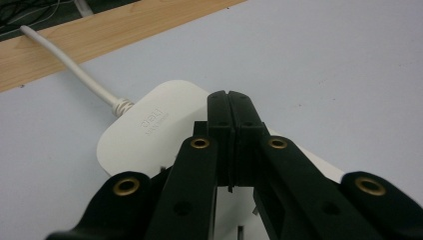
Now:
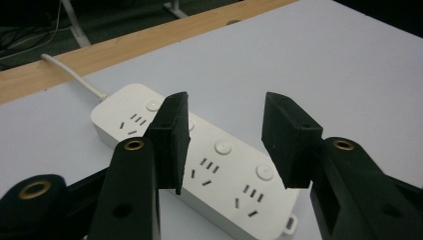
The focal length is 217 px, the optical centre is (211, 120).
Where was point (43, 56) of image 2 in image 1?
[23, 30]
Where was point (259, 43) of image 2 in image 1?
[345, 11]
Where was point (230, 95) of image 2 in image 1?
[325, 96]
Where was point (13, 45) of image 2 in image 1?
[13, 20]
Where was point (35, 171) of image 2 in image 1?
out of view
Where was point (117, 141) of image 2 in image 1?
hidden
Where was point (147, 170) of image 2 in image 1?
on the gripper
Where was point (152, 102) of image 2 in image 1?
hidden
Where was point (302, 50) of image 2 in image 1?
[413, 21]
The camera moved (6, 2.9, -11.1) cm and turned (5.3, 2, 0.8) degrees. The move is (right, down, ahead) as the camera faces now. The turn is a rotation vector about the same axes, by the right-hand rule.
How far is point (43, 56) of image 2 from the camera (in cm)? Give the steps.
Same point in image 1: (23, 30)
Lens distortion: small
With the camera's turn undone = (23, 30) rotated by (-5.3, -2, -0.8) degrees = (15, 53)
Parallax in x = 15 − 43 = -28 px
Pixels from centre = 15 − 211 = -196 px
Depth = (focal length × move right − pixels from centre × move ahead) ÷ parallax = (217 × 6 − (-196) × (-11.1)) ÷ (-28) = (1302 − 2175.6) ÷ (-28) = -873.6 ÷ (-28) = 31.2 cm
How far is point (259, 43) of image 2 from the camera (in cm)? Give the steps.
Same point in image 1: (345, 11)
Lens distortion: small
With the camera's turn undone = (345, 11) rotated by (-5.3, -2, -0.8) degrees = (328, 35)
Parallax in x = 328 − 259 = 69 px
Pixels from centre = 328 − 211 = 117 px
Depth = (focal length × move right − pixels from centre × move ahead) ÷ parallax = (217 × 6 − 117 × (-11.1)) ÷ 69 = (1302 − (-1298.7)) ÷ 69 = 2600.7 ÷ 69 = 37.7 cm
